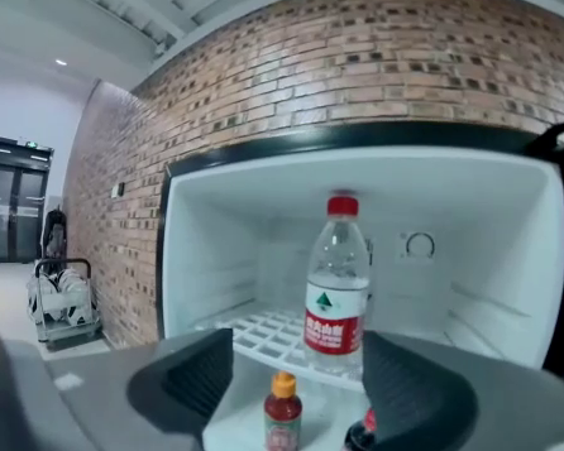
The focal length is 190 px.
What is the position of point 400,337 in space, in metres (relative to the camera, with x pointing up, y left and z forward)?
(-0.047, -0.050, 0.064)

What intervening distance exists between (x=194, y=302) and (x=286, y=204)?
193mm

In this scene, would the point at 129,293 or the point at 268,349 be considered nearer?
the point at 268,349

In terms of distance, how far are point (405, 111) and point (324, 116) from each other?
0.791 feet

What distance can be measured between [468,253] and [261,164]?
270mm

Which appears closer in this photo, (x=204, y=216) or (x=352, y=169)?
(x=352, y=169)

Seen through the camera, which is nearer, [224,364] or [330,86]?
[224,364]

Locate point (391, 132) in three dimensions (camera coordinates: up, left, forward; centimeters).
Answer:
(6.7, -7.5, 11.5)

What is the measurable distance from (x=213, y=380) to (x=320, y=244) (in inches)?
5.69

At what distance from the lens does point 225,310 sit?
29.8 cm

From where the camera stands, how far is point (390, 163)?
4.83 inches

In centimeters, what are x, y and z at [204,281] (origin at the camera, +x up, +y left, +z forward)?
(-8.0, 11.5, 26.3)

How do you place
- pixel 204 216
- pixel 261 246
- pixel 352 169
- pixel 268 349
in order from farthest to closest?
pixel 261 246, pixel 204 216, pixel 268 349, pixel 352 169

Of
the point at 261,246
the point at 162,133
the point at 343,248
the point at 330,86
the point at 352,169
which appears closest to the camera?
the point at 352,169

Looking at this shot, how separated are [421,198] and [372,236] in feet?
0.46

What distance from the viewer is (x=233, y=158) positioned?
0.18 meters

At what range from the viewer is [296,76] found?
2.014 ft

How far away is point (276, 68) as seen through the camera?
66.0 cm

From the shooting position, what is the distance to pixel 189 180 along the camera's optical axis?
212 millimetres

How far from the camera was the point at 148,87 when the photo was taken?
1.25 meters

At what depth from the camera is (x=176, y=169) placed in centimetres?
22.4

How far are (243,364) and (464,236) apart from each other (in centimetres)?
44.0

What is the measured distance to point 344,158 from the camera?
13.1 centimetres
